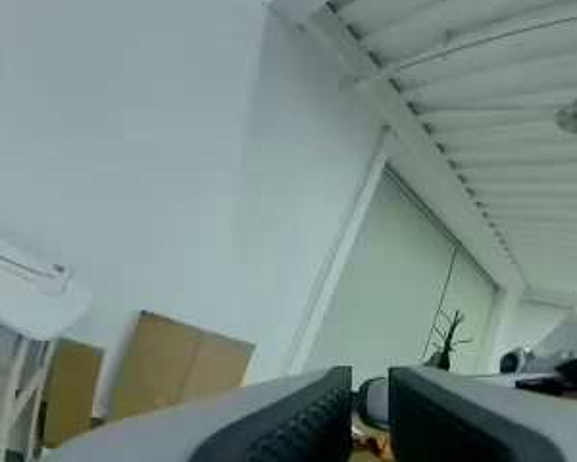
Prompt: Is the spot at (274, 282) nearer the camera than the spot at (410, 178) is? Reply YES or NO.
Response: YES.

Prompt: which one is more distant the spot at (406, 291) or the spot at (199, 8)
Response: The spot at (406, 291).

Prompt: Looking at this photo, what's the depth of the spot at (333, 108)? Roughly is fine. Spell it out.
Response: One hundred seventy-nine centimetres.

Prompt: Compute the depth of the spot at (216, 70) in camera coordinates. Roughly is fine. Spell it out.
Response: One hundred thirty-eight centimetres.

Prompt: In this picture, how far from the camera is the spot at (229, 137)? Roughly is fine. Spell it out.
Response: One hundred forty-six centimetres.

Prompt: How far are the spot at (229, 137) and the spot at (406, 291) from each other? Roughly is fine. Spell it out.
Response: Two hundred four centimetres.

